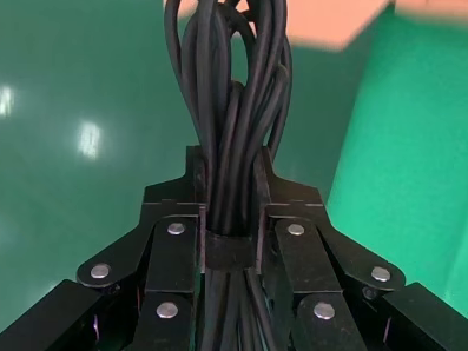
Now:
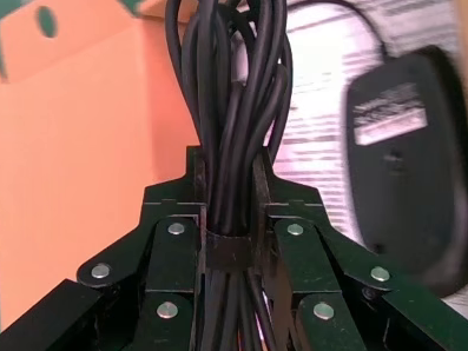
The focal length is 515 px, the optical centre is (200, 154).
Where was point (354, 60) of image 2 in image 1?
out of view
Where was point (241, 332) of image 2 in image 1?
moved
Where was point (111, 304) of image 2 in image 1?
on the gripper
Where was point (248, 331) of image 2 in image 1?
moved
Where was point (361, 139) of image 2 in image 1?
out of view
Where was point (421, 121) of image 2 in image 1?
out of view
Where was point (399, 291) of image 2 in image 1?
on the gripper
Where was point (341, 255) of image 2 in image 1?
on the gripper
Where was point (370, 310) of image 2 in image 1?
on the gripper
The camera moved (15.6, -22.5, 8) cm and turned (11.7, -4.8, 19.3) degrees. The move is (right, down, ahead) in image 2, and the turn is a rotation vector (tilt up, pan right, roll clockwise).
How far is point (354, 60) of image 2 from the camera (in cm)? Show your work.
Match in image 1: out of view, so can't triangulate
Depth ≈ 24.3 cm
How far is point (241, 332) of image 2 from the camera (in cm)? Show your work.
Match in image 1: it moved, so can't triangulate
Depth ≈ 14.7 cm
